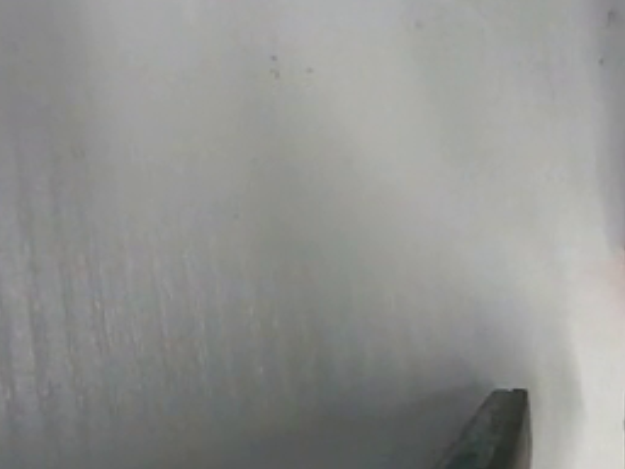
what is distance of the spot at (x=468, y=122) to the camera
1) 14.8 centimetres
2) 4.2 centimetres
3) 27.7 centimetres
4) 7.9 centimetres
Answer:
1) 14.8 centimetres
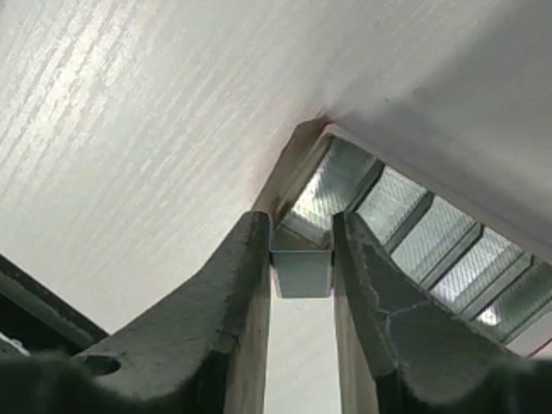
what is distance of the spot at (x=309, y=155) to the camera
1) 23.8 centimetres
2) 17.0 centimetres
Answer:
2) 17.0 centimetres
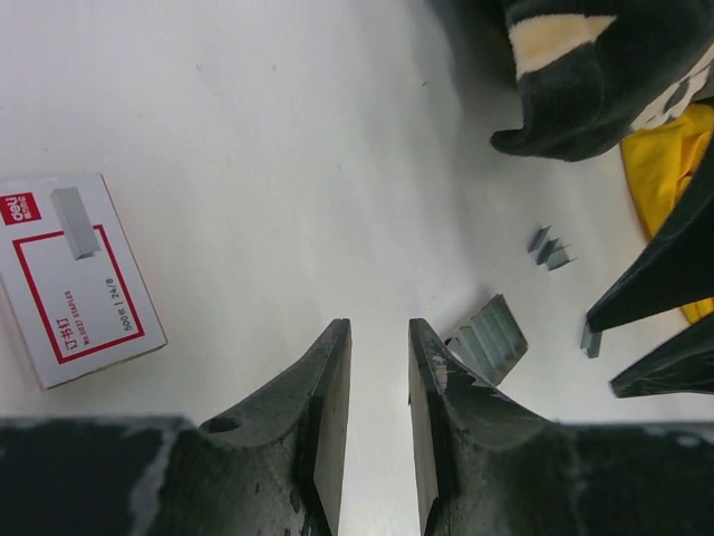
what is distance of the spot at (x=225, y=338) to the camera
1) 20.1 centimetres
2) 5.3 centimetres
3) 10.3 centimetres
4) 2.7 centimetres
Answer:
1) 20.1 centimetres
